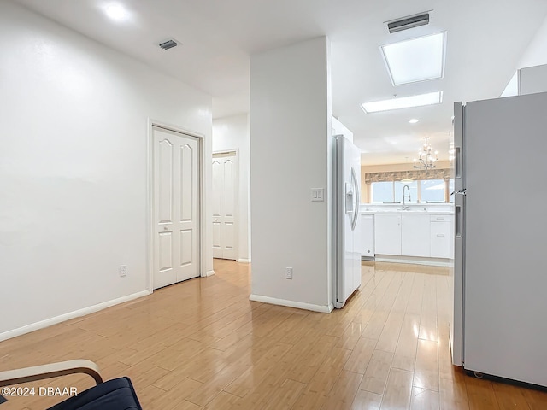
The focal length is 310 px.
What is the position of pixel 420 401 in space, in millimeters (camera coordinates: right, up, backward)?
(823, -1101, -1732)

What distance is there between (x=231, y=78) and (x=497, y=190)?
351 cm

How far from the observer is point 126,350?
7.73 ft

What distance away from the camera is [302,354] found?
228 centimetres

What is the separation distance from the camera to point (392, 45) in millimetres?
3416

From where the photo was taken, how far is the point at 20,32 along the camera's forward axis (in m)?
2.70

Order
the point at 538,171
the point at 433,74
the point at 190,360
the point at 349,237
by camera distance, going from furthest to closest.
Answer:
the point at 433,74 → the point at 349,237 → the point at 190,360 → the point at 538,171

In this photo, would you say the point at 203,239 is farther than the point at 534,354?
Yes

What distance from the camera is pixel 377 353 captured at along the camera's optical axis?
7.55ft

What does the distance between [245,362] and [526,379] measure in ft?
5.65

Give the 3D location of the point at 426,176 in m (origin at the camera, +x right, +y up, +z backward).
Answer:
(5.55, 1.04, -11.23)

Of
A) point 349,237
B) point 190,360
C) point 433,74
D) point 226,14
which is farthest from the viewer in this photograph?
point 433,74

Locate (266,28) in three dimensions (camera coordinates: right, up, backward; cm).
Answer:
(-7, 175, -307)

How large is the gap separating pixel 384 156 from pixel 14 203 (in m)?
9.97

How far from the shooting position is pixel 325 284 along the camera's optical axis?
3.18 m

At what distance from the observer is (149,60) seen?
3.74 m

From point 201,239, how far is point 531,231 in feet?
12.9

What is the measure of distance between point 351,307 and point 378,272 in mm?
1871

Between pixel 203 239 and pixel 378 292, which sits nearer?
pixel 378 292

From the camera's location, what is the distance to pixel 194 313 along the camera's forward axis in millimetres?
3137

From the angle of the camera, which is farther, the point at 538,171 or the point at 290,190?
the point at 290,190

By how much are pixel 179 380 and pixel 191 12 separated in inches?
118

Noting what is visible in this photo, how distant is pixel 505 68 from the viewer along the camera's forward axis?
3896mm
